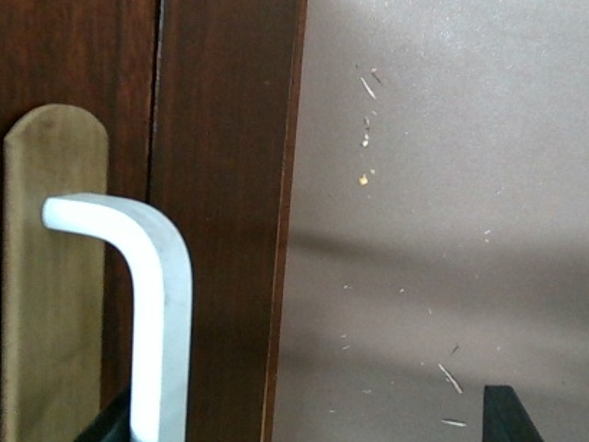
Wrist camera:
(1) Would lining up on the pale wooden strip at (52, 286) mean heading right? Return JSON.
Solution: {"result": false}
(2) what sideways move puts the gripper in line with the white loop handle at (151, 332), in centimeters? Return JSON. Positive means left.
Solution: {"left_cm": 3.4}
